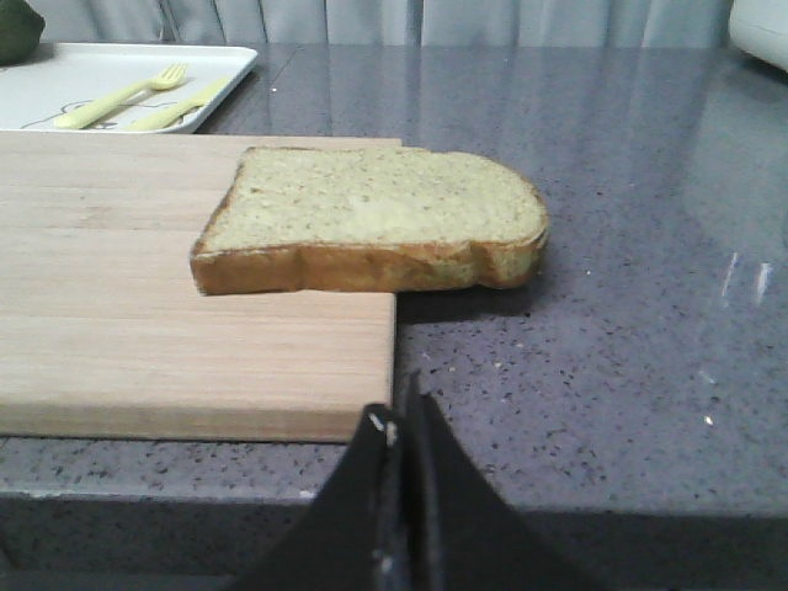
Operator: Which way does the wooden cutting board at <149, 309> need to move, left or right, to be horizontally centred in the photo?
Robot: right
Operator: Relative to the photo, should the wooden cutting board at <149, 309> be pushed down or up so it arrives at the bread?
Robot: up
Operator: Will the fingertips stop short of the bread if the gripper is pushed forward 400 mm?
Robot: no
Operator: Given that the wooden cutting board at <149, 309> won't move, must the bread go left or right to reach it?
Robot: left
